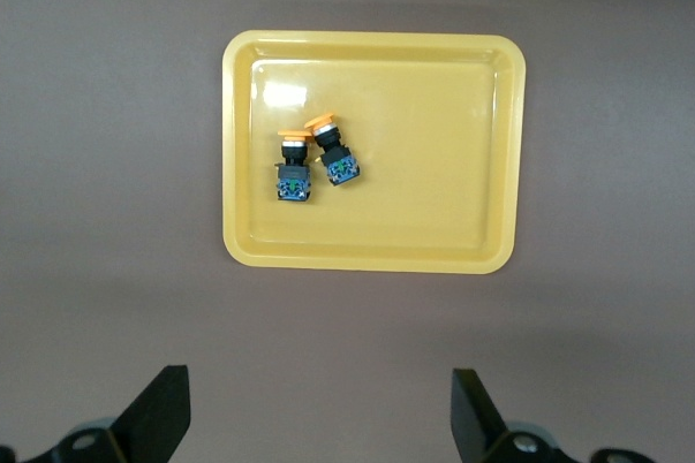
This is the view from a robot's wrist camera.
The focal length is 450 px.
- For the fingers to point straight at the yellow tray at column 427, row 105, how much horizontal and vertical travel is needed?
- right: 9.9 cm, then up: 14.6 cm
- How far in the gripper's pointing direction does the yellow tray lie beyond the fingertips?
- 37.5 cm
